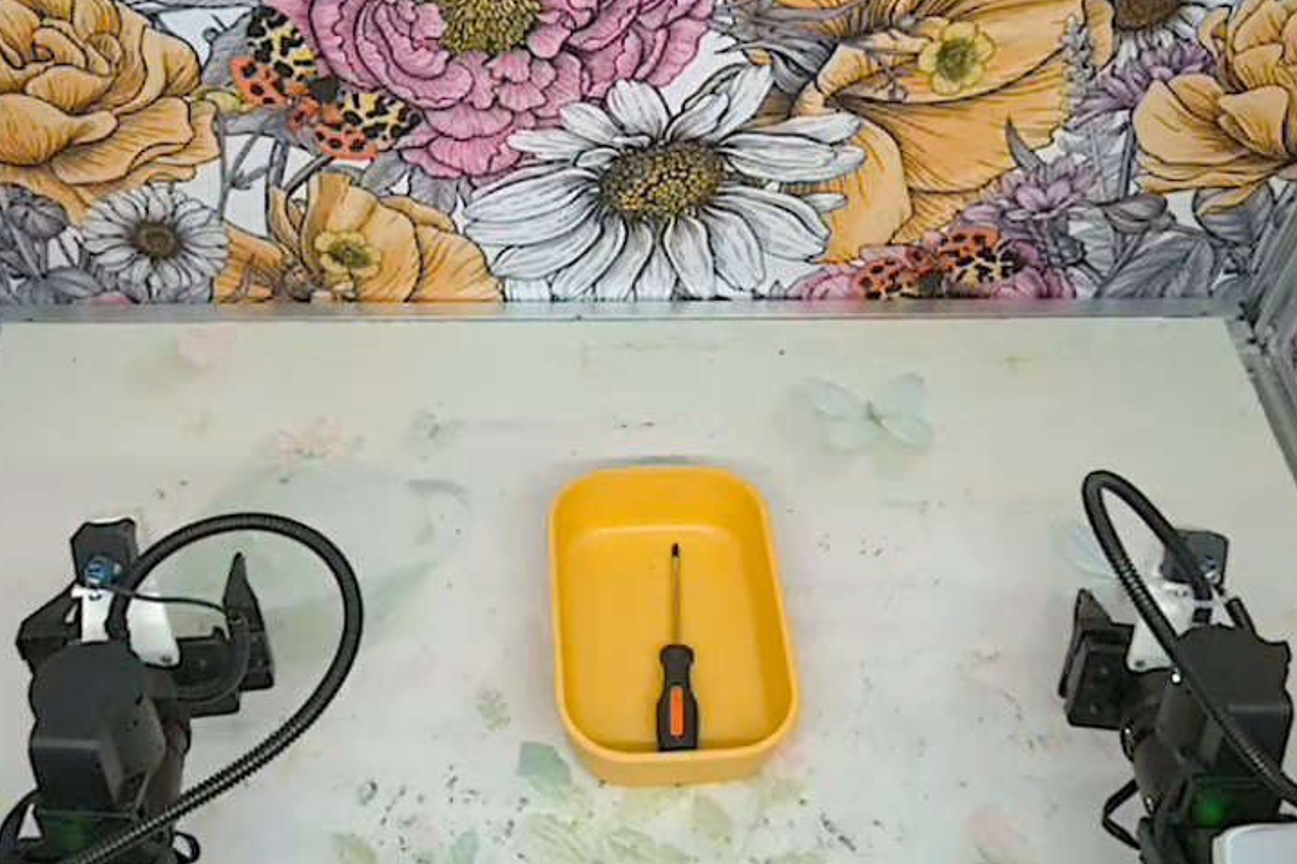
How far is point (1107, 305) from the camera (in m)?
1.292
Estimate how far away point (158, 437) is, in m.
1.154
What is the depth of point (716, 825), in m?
0.930
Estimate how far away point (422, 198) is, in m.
1.184
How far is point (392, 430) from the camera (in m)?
1.168
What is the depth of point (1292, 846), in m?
0.646
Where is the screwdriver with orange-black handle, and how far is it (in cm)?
(678, 729), 94.4 cm
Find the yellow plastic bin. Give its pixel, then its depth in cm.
(613, 573), 105.4 cm
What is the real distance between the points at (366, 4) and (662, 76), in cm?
23.7
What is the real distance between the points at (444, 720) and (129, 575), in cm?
30.8
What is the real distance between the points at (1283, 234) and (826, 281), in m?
0.401
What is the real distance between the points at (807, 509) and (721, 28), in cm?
38.7
